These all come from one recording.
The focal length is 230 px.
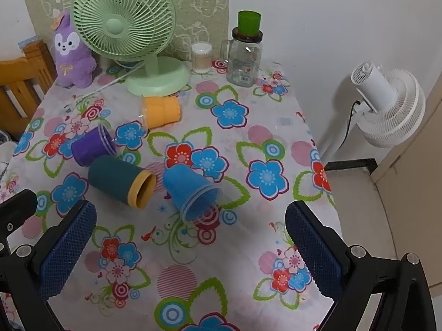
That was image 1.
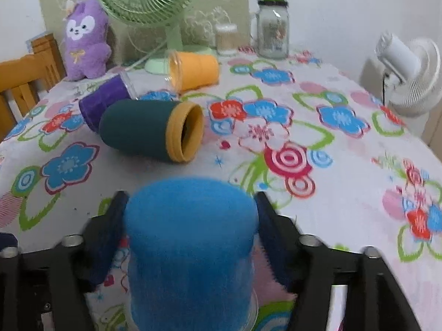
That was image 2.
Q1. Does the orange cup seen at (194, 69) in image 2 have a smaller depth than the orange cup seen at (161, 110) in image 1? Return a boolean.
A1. True

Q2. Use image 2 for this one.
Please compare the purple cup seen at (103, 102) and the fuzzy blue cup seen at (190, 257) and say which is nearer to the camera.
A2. The fuzzy blue cup

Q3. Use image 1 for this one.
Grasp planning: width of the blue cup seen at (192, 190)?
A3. About 6 centimetres

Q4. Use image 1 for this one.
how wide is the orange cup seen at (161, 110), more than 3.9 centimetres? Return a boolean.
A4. True

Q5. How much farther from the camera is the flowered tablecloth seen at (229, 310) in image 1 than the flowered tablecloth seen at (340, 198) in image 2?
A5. 8 centimetres

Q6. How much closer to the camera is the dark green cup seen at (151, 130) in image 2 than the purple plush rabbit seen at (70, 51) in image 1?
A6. 31 centimetres

